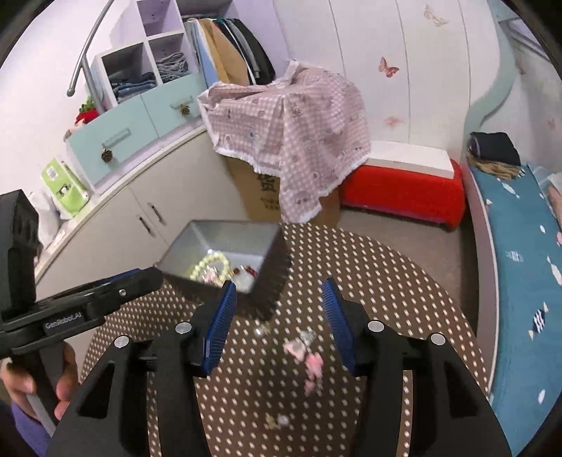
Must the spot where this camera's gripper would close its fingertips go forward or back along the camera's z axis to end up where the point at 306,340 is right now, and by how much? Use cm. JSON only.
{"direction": "forward", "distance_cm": 7.2}

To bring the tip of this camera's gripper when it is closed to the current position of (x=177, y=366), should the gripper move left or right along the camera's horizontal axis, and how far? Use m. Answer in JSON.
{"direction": "left", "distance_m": 0.032}

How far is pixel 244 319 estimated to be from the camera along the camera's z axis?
240 mm

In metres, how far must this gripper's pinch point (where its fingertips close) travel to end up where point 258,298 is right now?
0.08

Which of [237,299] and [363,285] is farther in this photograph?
[363,285]

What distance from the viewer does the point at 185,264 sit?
0.29m

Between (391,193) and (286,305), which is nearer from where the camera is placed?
(286,305)

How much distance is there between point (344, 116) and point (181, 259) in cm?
101.5

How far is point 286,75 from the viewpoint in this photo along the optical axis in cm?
107.0

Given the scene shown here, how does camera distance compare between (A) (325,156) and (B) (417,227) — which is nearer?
(A) (325,156)

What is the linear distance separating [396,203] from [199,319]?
1.28m

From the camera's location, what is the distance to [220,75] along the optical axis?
87.2cm

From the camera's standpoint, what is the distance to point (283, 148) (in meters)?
0.73

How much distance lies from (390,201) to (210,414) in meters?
1.26

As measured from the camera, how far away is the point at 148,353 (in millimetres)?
63

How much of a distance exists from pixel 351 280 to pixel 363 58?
133.3 cm

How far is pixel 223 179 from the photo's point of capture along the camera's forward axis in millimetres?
1085

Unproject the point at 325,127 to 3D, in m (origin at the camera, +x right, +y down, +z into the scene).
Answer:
(0.211, -0.462, 0.844)

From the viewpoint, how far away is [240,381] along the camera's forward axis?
0.18m

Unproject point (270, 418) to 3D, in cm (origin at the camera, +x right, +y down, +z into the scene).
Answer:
(-0.6, 17.3, 15.0)

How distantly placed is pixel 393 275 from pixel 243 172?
951 millimetres

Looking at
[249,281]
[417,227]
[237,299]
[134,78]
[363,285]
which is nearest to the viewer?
[237,299]

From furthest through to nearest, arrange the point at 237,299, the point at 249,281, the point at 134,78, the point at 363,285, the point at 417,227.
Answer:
the point at 417,227 → the point at 134,78 → the point at 249,281 → the point at 363,285 → the point at 237,299

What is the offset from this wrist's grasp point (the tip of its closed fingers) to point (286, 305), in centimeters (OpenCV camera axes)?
(0.9, 4.6, 11.3)

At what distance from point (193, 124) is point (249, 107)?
383mm

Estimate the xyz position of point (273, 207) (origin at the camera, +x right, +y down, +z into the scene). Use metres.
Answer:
(-0.020, -0.139, 1.123)

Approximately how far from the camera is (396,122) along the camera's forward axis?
1082 mm
